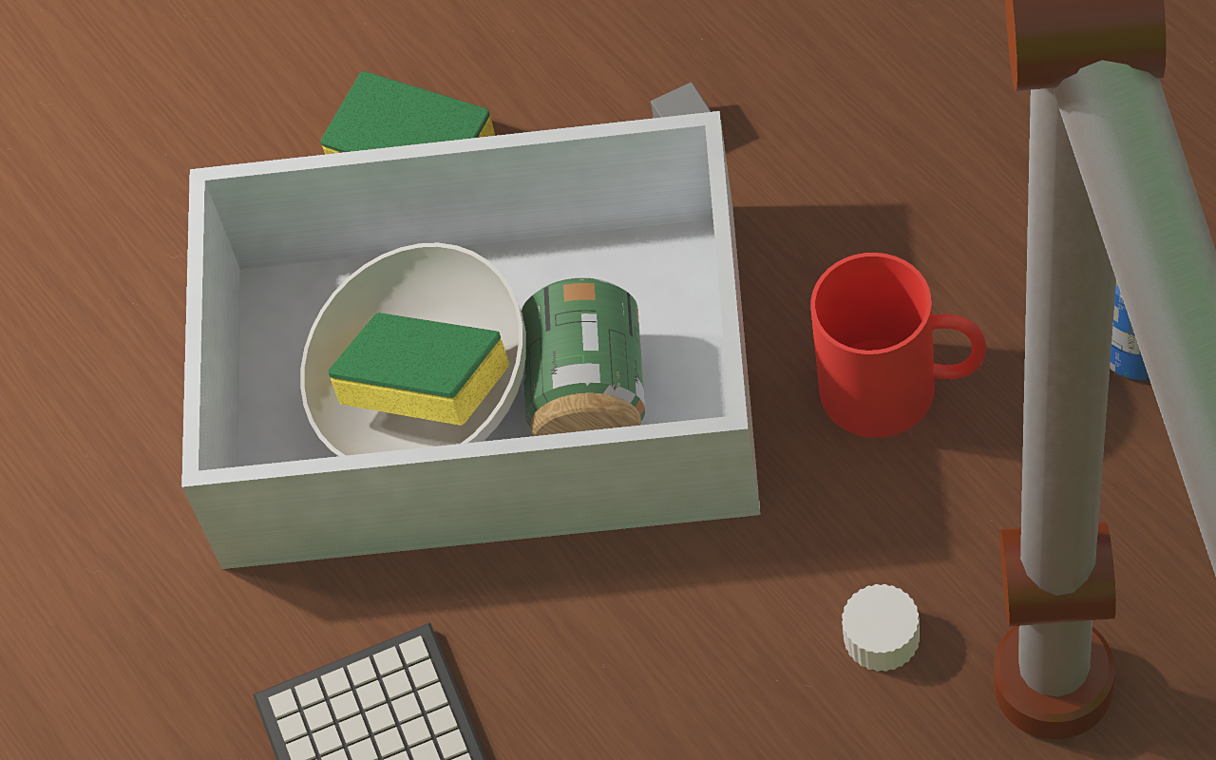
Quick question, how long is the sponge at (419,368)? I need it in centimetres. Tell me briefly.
I'd put the sponge at (419,368) at 11 cm.
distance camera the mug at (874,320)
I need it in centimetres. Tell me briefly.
Close to 210 cm.
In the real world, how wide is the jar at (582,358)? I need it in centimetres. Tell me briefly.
Probably around 8 cm.
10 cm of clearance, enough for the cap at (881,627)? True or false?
true
